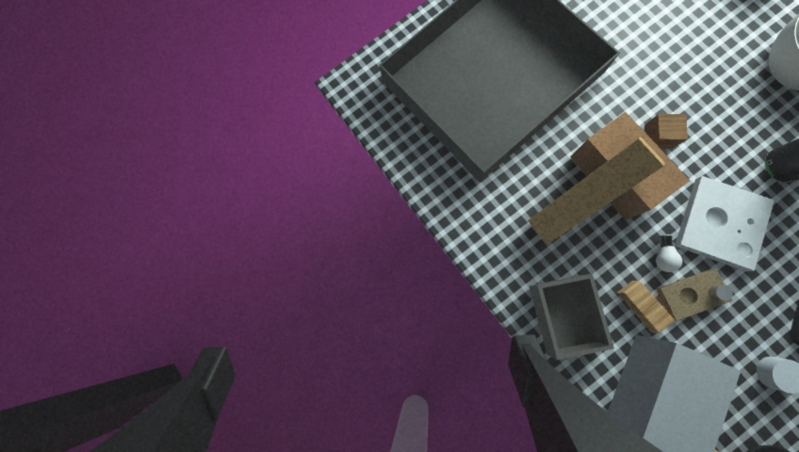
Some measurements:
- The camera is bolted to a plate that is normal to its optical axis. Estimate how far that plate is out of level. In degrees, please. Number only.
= 11
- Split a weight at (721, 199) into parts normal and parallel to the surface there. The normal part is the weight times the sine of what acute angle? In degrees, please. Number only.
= 90
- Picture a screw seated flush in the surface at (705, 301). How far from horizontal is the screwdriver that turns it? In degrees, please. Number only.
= 89
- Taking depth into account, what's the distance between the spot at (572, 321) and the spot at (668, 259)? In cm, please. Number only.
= 15.2
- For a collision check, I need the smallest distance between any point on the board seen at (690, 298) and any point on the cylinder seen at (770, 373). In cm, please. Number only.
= 8.4
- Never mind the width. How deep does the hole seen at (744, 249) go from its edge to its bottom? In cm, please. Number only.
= 0.4
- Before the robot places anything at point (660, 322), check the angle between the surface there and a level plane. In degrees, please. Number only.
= 0
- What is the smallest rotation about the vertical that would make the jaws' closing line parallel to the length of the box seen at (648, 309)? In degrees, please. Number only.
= 55
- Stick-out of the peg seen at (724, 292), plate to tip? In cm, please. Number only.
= 1.5
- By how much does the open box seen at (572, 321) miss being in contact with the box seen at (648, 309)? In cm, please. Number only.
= 4.3
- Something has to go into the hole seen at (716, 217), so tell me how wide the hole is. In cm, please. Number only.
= 2.9
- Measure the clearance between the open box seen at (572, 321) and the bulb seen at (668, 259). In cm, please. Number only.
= 10.2
